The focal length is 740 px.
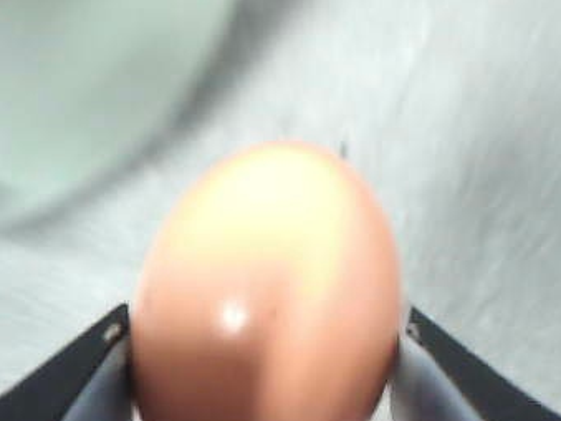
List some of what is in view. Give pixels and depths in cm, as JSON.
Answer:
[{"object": "egg", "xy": [267, 317], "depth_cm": 10.1}]

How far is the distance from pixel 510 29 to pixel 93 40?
16.4 centimetres

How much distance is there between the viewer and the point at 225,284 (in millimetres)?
104

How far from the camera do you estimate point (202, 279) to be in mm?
106

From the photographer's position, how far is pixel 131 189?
0.289 meters

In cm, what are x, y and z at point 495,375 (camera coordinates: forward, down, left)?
(10.5, 2.3, -3.0)

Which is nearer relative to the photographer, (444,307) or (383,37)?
(444,307)

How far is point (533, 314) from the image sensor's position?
0.867ft

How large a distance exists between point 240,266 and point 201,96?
197mm

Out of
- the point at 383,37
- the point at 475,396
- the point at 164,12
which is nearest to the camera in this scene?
the point at 475,396

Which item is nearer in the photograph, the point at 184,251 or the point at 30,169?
the point at 184,251

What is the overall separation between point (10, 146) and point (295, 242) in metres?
0.133

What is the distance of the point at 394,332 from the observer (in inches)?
4.63

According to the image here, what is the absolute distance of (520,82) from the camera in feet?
0.919

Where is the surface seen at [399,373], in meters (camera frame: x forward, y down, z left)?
(0.118, 0.025, -0.019)

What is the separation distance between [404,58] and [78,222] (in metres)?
0.141

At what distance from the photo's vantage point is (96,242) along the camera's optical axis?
11.26 inches

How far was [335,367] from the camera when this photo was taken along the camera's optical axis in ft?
0.340
